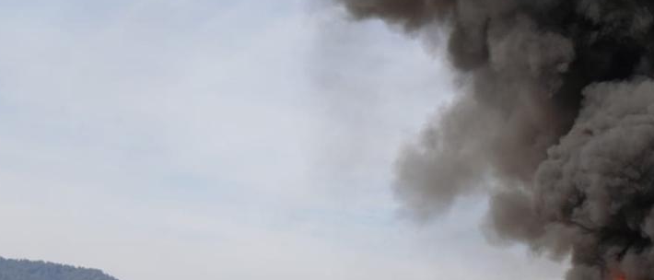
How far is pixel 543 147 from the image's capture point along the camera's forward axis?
752 inches

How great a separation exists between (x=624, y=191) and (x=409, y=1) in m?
7.47

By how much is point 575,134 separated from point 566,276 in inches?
99.3

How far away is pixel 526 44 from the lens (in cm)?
1833

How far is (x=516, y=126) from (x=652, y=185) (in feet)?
13.0

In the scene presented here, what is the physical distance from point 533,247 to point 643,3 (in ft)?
17.0

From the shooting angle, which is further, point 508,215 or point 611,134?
point 508,215

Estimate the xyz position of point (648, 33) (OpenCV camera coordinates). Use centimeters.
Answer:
(601, -200, 1825)

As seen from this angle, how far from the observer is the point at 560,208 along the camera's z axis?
17.1 m

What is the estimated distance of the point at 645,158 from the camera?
52.4ft

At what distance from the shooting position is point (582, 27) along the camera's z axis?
18.6m

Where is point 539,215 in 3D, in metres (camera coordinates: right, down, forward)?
(3.99, 1.43, 18.32)

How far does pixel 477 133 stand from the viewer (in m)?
21.1

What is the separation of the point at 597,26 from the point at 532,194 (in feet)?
11.2

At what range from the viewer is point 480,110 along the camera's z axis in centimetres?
2072

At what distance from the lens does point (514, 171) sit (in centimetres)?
2024

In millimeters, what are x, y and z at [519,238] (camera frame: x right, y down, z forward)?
(4010, 2035, 20234)

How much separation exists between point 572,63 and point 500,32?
1.53m

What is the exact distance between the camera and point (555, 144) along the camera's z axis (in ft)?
61.7

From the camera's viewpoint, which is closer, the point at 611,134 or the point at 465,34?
the point at 611,134
